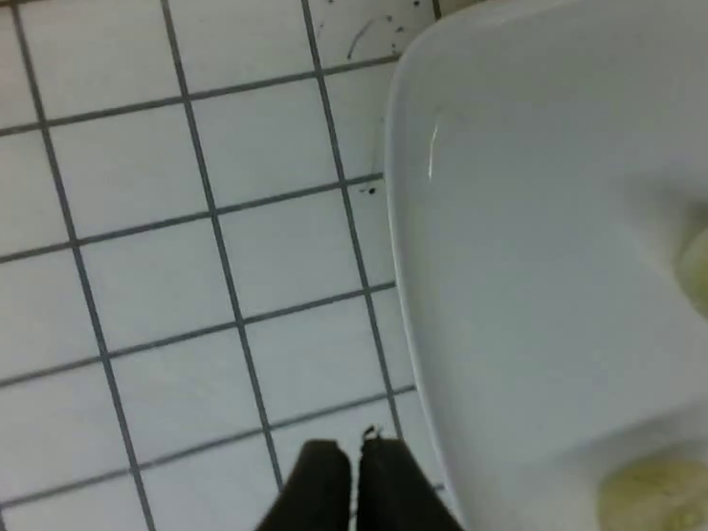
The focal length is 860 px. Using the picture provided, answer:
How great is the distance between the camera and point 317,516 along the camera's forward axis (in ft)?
0.302

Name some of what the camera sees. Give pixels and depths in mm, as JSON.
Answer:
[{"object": "plate", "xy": [533, 173], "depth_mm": 306}, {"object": "gridded table", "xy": [103, 296], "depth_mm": 273}]

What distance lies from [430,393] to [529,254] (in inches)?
2.40

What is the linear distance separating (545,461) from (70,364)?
17.1 centimetres

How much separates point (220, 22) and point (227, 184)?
0.169 feet

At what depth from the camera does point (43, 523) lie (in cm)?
27.2

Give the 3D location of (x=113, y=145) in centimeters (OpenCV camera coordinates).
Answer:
(-7.6, -3.8, 27.2)

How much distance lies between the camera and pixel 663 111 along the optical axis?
316mm

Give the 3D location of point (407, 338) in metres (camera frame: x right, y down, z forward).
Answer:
(0.018, 0.025, 0.297)

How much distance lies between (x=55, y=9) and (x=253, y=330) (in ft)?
0.385

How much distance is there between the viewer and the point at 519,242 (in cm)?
30.7

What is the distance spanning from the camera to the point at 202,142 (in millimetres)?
279

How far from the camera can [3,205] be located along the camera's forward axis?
0.868 ft

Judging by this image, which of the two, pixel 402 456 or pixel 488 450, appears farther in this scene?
pixel 488 450

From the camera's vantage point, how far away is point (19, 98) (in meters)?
0.264

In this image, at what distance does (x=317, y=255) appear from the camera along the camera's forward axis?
290 mm

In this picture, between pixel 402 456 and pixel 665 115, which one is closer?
pixel 402 456
